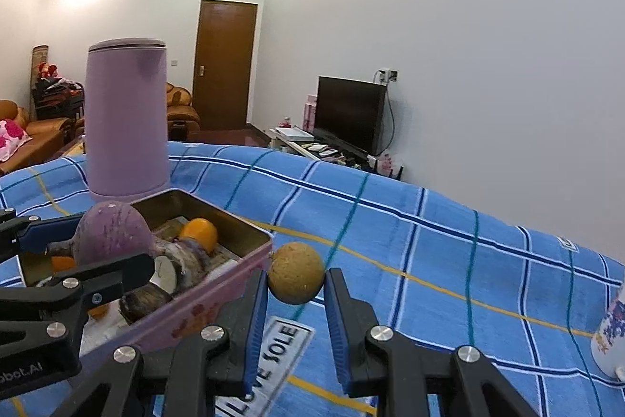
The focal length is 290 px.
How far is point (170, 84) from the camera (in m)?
3.732
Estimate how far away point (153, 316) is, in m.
0.149
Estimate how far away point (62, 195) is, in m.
0.347
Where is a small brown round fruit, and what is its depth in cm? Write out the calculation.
Position in the image: (296, 274)
Edge pixels: (288, 303), (304, 243)
Size in the image = sqrt((304 - 288)**2 + (303 - 243)**2) = 62 px
Actual size ~ 2.5 cm
Distance from the camera = focal length * actual size / size in the image = 290 * 2.5 / 62 = 11.7 cm
